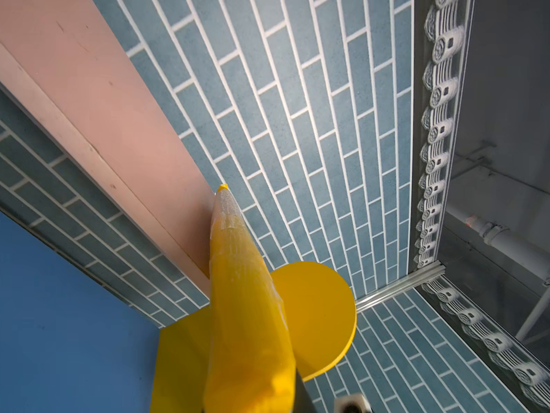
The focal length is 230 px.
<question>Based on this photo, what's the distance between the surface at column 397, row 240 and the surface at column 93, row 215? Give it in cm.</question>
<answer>80 cm.</answer>
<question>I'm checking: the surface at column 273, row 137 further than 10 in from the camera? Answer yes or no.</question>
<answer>Yes.</answer>
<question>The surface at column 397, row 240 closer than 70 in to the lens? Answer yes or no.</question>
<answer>Yes.</answer>
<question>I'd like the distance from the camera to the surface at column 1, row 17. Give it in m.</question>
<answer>0.10 m.</answer>
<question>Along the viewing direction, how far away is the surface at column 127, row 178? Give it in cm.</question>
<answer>14 cm.</answer>
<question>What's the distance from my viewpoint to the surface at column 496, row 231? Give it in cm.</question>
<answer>211 cm.</answer>
